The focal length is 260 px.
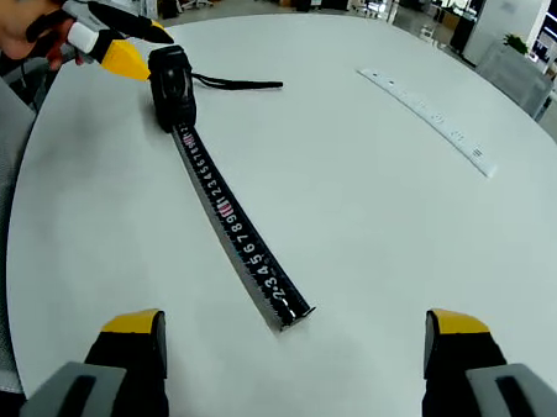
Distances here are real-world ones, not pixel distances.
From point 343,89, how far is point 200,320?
1.181 feet

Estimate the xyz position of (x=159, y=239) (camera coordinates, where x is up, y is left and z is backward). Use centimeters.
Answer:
(-2.6, 9.5, -19.4)

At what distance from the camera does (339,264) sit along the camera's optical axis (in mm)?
195

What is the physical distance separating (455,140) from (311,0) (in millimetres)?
4367

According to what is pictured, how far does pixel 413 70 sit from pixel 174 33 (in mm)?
569

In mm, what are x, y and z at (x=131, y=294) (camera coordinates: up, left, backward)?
(-65, 110, -165)

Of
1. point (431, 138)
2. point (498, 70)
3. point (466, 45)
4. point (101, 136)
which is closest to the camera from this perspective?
point (101, 136)

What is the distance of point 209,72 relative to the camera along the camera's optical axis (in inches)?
14.26

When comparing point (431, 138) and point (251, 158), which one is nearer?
point (251, 158)

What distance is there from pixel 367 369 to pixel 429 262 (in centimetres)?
10.9

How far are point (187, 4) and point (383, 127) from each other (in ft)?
14.684

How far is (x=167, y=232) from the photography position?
0.651 feet

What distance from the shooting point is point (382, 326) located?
0.166 meters

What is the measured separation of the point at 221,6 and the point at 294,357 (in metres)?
4.593

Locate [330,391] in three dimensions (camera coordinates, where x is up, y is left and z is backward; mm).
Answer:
(-122, -31, -138)

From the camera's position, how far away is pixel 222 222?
0.645 ft

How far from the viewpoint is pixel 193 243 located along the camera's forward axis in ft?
0.640

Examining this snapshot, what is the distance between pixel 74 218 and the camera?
193 mm

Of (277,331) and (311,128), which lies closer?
(277,331)

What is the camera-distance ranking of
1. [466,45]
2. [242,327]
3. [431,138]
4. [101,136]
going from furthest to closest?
[466,45], [431,138], [101,136], [242,327]

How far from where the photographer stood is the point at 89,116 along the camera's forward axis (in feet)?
0.929

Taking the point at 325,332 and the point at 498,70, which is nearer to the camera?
the point at 325,332

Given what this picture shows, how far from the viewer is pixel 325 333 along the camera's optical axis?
16.3cm
